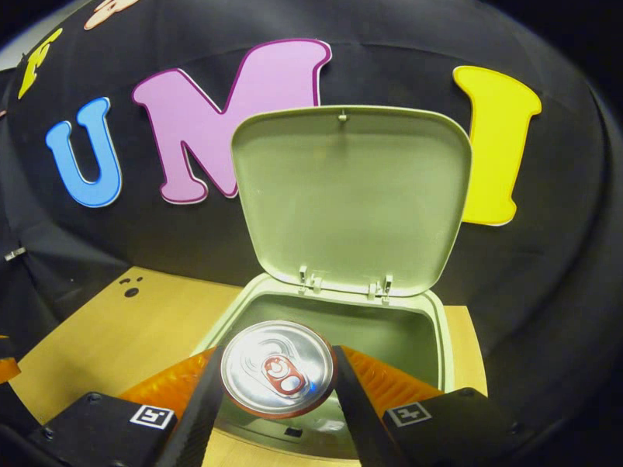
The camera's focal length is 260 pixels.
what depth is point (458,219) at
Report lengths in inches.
7.1 in

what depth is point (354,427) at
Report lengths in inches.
2.8 in

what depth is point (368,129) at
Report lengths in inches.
6.4 in

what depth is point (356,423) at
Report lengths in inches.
2.8 in

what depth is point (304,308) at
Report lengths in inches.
11.3 in

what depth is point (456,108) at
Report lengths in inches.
10.5 in

